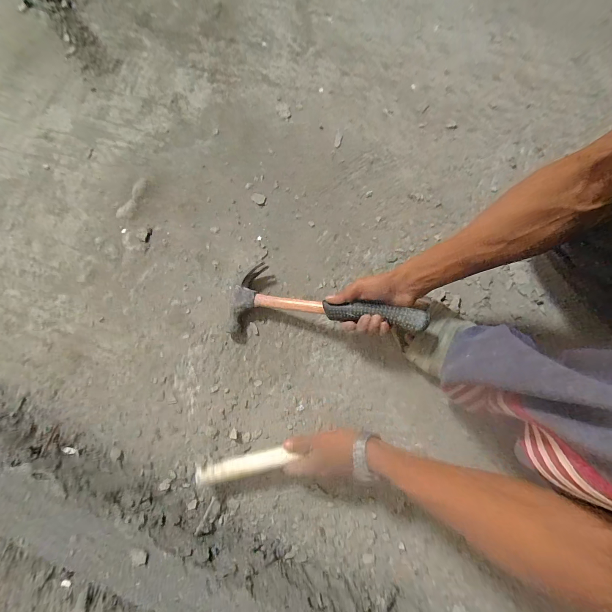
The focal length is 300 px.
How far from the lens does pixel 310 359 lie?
512 mm

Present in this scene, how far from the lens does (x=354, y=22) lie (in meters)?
0.70

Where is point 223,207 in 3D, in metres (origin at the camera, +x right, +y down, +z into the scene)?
(-0.162, -0.193, 0.582)

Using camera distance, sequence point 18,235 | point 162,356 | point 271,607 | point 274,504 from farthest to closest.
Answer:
point 18,235, point 162,356, point 274,504, point 271,607

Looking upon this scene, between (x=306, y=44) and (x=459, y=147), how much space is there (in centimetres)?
42.6

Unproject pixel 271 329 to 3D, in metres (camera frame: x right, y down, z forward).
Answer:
(-0.061, 0.041, 0.523)

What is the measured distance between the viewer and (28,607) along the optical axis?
437 mm

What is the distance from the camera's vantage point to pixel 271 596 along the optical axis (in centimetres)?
38.8

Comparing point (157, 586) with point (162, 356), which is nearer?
point (157, 586)

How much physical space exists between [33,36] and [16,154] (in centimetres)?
33.0

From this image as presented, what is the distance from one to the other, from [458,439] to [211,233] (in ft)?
1.86

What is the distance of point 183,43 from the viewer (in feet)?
2.21

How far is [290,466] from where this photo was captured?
416 mm

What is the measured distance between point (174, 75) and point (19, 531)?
85.6 cm

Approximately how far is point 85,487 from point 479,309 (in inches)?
27.46

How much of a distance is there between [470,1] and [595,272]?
68.1 cm

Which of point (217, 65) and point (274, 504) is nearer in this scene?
point (274, 504)

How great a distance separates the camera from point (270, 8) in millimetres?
677

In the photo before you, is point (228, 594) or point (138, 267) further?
point (138, 267)

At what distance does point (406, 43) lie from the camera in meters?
0.68

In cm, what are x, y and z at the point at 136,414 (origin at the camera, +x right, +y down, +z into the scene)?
(-28.6, 18.4, 50.0)

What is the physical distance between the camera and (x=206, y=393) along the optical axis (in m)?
0.50

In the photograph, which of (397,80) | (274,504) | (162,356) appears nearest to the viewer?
(274,504)
